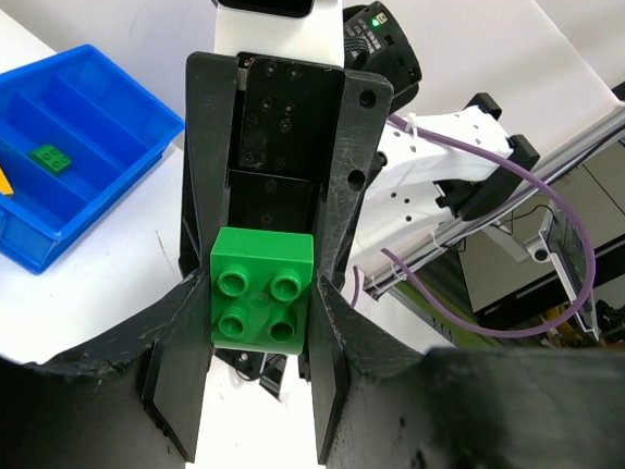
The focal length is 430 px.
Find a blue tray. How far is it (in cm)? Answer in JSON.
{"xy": [72, 101], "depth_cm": 63.5}
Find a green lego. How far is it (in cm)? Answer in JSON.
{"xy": [48, 156], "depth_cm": 57.0}
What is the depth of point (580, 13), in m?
0.612
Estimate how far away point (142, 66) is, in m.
0.779
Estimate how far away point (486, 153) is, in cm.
40.2
